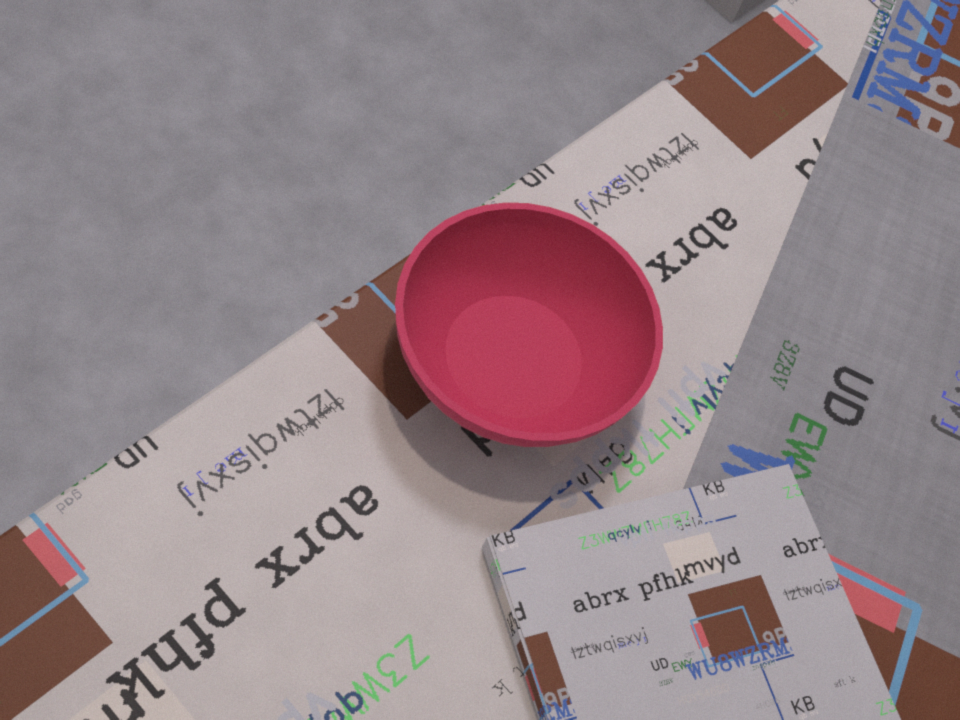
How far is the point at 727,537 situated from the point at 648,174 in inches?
6.90

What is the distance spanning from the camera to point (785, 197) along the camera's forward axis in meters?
0.629

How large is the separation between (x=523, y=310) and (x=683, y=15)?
1.420 m

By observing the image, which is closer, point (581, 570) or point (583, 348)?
point (581, 570)

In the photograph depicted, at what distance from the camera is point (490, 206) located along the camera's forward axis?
0.552 m

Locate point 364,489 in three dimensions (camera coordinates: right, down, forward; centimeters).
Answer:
(-4.3, 4.8, 52.4)

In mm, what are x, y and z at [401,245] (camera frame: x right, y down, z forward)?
(-91, -133, 1634)

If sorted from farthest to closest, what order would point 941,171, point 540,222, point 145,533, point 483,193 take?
point 483,193, point 941,171, point 540,222, point 145,533

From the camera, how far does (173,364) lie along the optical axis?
1.508 metres

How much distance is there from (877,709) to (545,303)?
0.200 metres

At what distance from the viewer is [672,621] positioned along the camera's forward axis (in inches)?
20.05

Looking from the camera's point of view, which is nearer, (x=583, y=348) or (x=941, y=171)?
(x=583, y=348)

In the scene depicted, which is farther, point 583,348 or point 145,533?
point 583,348

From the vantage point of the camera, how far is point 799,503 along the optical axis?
21.35 inches

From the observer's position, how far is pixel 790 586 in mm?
525

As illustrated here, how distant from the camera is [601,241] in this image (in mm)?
556

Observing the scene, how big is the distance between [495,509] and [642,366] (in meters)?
0.079

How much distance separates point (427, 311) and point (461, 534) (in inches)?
3.53

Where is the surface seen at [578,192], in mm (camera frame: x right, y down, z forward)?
(43, -73, 608)

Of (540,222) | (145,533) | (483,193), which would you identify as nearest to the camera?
(145,533)

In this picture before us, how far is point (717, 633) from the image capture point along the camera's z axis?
20.10 inches

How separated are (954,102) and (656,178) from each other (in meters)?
0.166

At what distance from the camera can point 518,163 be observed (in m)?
1.723
